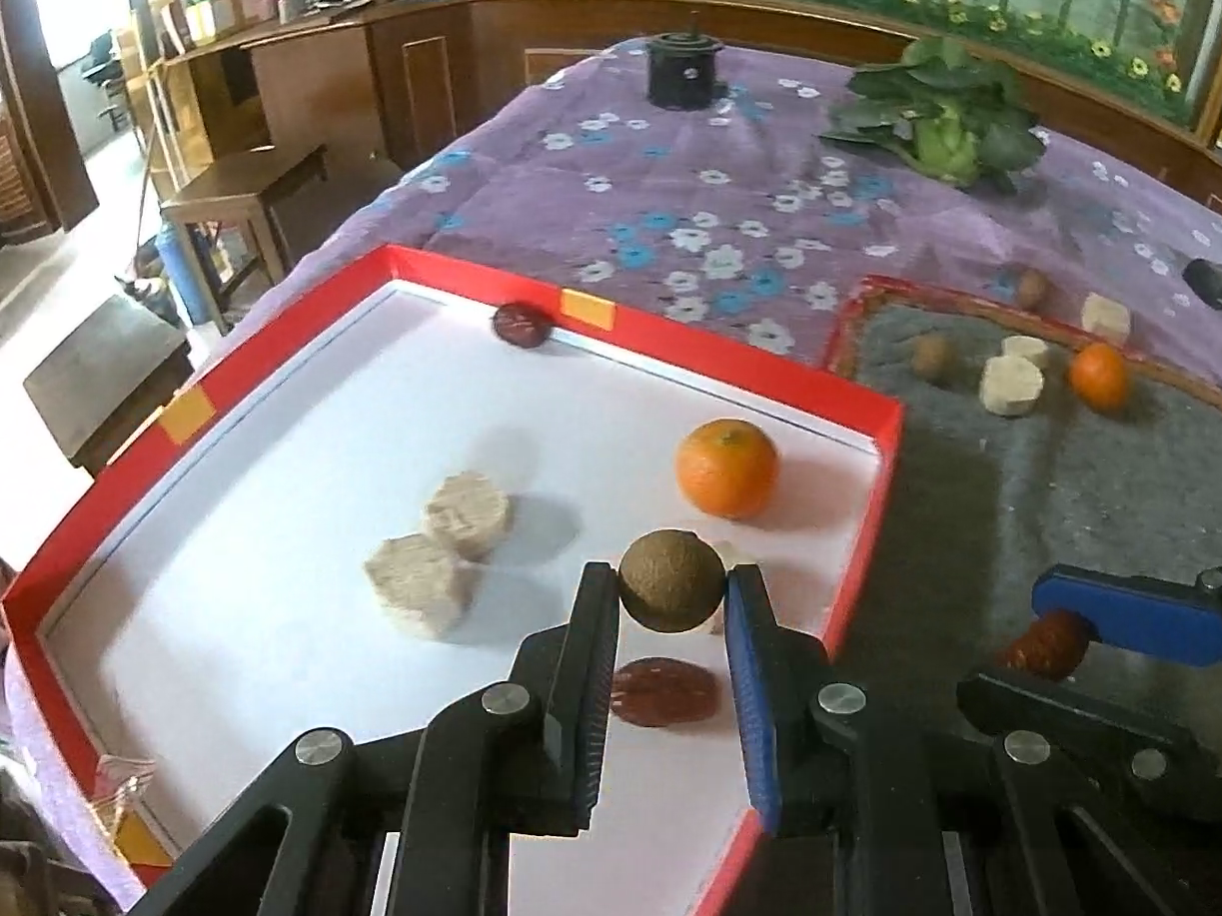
To centre the leafy green vegetable near 951,122 by trimming the frame, which side should I trim, right or left? Format: JSON
=> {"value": "left"}
Suppose the bright orange mandarin near 726,468 slid a tiny bit right within the picture. Would its on-screen distance from the leafy green vegetable near 951,122 grow? Format: JSON
=> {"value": "no"}
If each were laid down on its own shelf, which would need the longer shelf, the bright orange mandarin near 726,468 or the leafy green vegetable near 951,122? Format: JSON
=> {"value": "the leafy green vegetable"}
A rope from the camera is just long enough to reach the leafy green vegetable near 951,122. Would it reach the flat dark red date near 666,691 too? Format: JSON
=> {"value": "yes"}
Moving straight at a fixed speed, which of the bright orange mandarin near 726,468 or the round brown walnut-like fruit near 671,591 would take the camera fewer seconds to touch? Format: JSON
=> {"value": "the round brown walnut-like fruit"}
